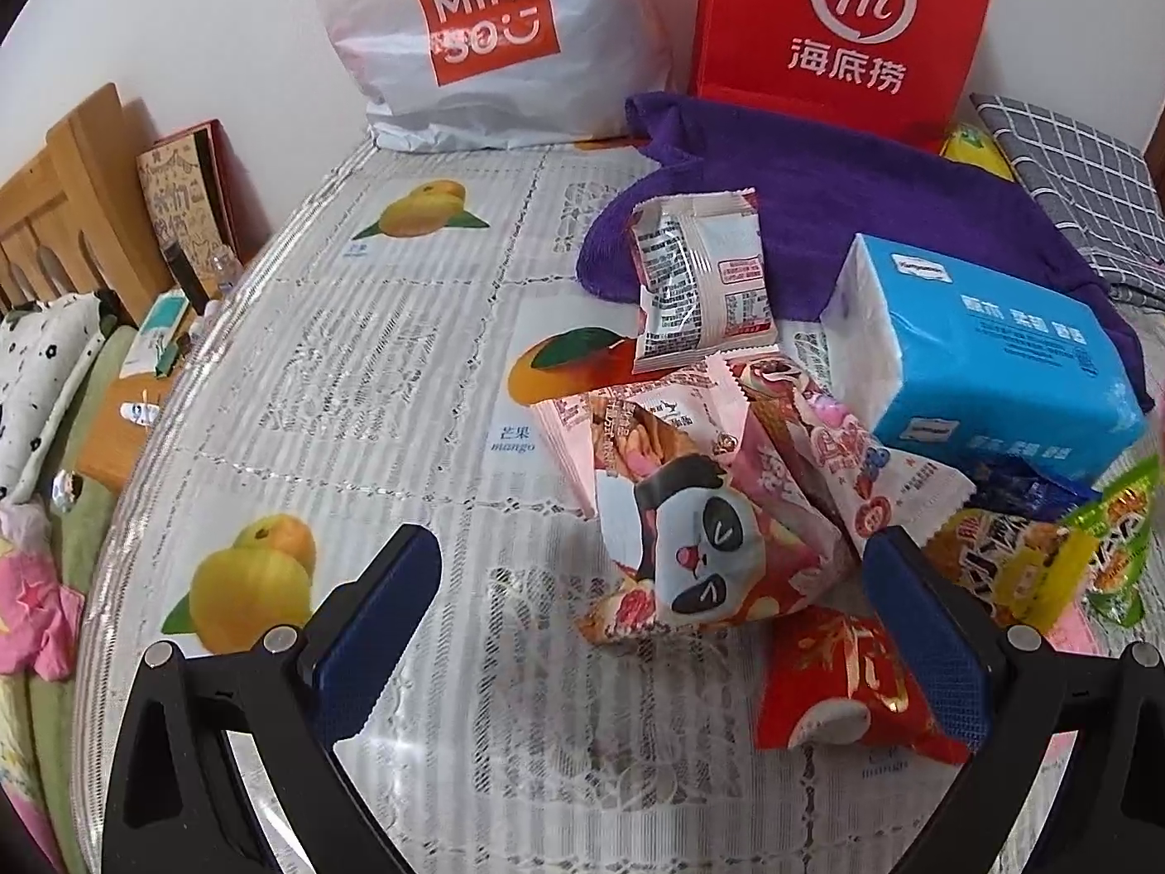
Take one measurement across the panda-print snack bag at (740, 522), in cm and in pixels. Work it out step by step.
Actual size ≈ 6.4 cm
Endpoints: (601, 518), (835, 526)
Size in the image = √((835 − 601)² + (526 − 518)²) = 234 px
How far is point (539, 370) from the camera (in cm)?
20.9
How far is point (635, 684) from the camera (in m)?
0.134
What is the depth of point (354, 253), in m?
0.253
